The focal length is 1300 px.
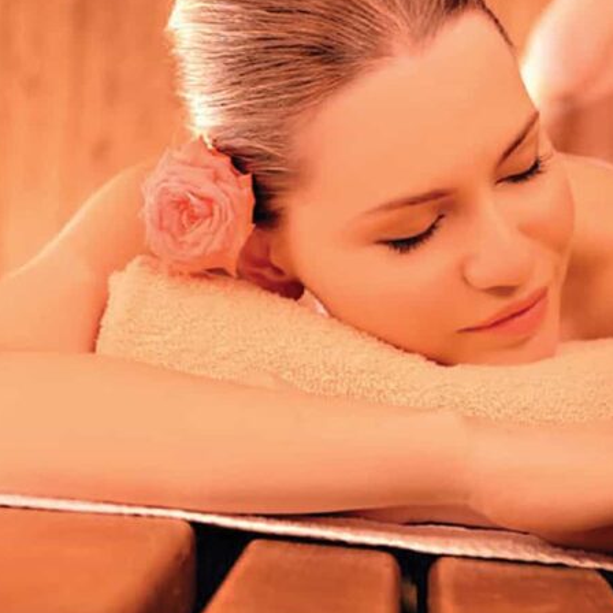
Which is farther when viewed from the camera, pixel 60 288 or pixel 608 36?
pixel 608 36

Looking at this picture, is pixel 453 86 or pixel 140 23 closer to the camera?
pixel 453 86

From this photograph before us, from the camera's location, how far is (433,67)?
1.05 m

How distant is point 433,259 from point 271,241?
18cm

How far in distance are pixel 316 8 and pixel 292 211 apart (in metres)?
0.17

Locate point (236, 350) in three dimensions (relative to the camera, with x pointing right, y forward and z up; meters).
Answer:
(-0.06, 1.06, -0.04)

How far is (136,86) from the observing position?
9.19 feet

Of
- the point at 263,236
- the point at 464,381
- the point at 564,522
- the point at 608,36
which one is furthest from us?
the point at 608,36

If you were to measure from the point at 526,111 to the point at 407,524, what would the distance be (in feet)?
1.24

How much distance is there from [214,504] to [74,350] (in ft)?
0.85

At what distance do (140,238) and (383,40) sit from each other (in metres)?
0.34

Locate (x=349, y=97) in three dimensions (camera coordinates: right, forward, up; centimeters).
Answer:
(4, 107, 17)

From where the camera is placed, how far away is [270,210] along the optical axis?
3.80ft

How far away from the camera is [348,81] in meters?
1.07

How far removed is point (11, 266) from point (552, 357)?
6.28 ft

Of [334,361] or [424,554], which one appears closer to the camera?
[424,554]

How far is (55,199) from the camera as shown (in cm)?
281

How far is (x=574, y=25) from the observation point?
7.88 feet

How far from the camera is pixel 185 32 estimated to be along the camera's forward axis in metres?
1.20

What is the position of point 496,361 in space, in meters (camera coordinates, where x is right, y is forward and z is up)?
(0.16, 1.12, -0.05)

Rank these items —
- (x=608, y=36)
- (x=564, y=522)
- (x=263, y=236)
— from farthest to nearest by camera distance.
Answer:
1. (x=608, y=36)
2. (x=263, y=236)
3. (x=564, y=522)

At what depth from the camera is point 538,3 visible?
2.77 metres

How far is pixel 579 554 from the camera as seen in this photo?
0.85m
